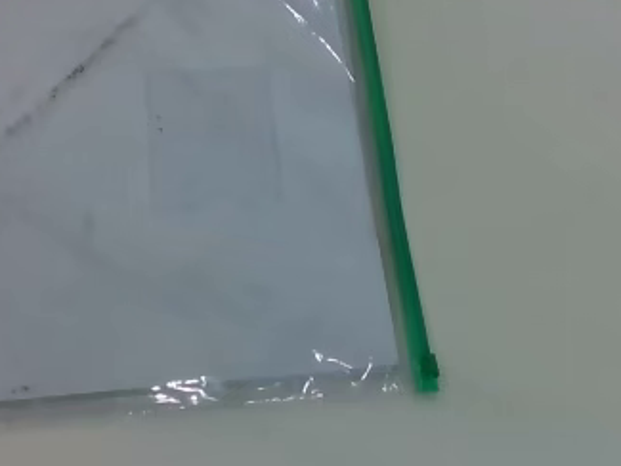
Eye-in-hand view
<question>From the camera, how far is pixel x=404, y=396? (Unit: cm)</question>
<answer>approx. 52 centimeters</answer>
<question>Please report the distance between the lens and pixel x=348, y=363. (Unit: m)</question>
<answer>approx. 0.53 meters</answer>
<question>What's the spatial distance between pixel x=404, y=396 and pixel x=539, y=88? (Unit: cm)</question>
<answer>approx. 21 centimeters</answer>
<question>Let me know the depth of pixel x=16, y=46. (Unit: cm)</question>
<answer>approx. 64 centimeters</answer>
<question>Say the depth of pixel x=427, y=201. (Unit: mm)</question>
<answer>approx. 588 millimeters</answer>
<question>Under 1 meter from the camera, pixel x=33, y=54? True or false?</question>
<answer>true</answer>
